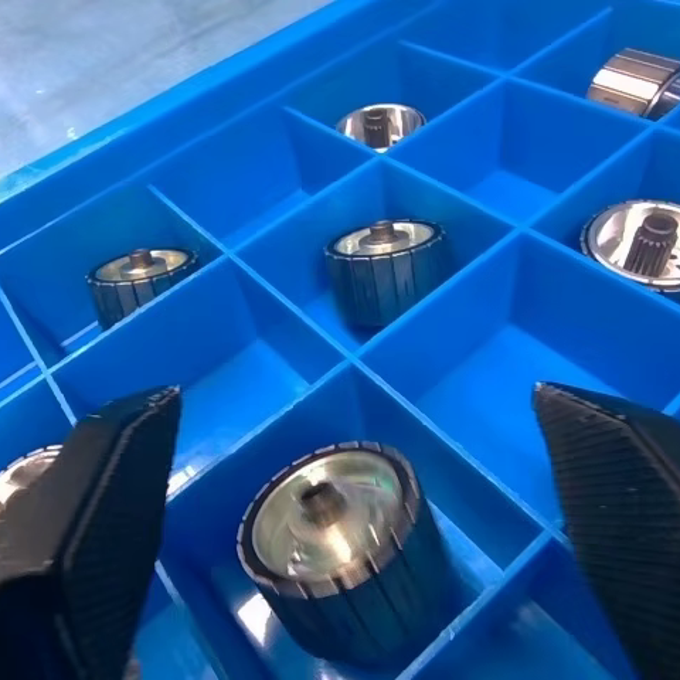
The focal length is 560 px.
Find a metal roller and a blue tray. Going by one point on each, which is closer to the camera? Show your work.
Metal roller: at (340, 546), depth ≈ 10.4 cm
Blue tray: at (262, 204), depth ≈ 20.9 cm
Comparison: 10.4 < 20.9
Answer: metal roller
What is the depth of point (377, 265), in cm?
15.9
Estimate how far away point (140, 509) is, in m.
0.08
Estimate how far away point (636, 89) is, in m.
0.17
